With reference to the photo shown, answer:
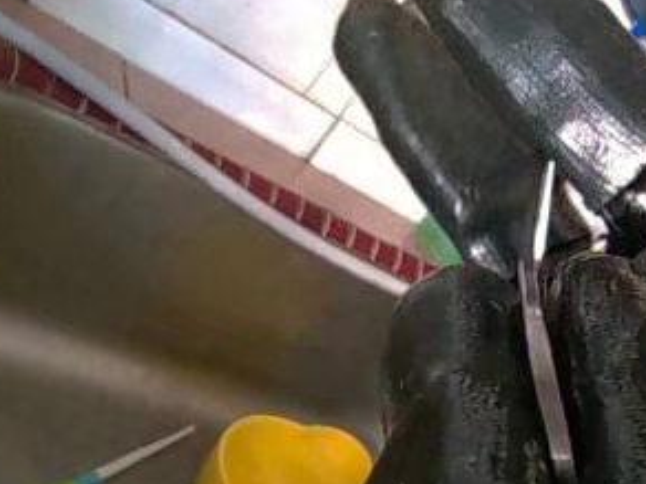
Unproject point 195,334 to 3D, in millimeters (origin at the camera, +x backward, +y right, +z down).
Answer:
(-547, -74, 56)

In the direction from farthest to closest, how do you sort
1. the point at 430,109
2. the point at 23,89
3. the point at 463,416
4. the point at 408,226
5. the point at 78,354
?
the point at 408,226 → the point at 78,354 → the point at 23,89 → the point at 430,109 → the point at 463,416

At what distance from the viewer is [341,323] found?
0.567 meters

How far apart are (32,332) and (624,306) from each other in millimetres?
467

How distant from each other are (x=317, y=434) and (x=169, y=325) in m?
0.109

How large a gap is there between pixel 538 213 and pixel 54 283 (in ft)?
1.345

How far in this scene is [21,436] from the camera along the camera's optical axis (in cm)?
47.6

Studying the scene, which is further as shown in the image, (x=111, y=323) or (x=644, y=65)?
(x=111, y=323)

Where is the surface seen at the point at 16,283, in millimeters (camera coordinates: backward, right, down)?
(-493, -157, 23)

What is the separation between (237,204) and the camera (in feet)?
1.657

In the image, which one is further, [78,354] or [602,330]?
[78,354]

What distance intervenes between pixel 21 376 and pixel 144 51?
0.196 meters

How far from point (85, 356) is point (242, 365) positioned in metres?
0.094

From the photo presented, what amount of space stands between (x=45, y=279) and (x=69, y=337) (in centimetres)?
3.9

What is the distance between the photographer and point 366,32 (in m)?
0.159

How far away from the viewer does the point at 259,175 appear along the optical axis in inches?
21.08

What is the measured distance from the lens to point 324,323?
564 mm

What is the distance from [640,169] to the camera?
12.0cm

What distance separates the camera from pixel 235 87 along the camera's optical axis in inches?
22.51

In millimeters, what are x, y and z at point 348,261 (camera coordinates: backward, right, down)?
(-542, 16, 13)

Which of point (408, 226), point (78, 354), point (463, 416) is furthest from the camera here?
point (408, 226)

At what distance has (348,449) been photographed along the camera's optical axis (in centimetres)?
55.3

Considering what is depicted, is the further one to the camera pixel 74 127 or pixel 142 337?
pixel 142 337
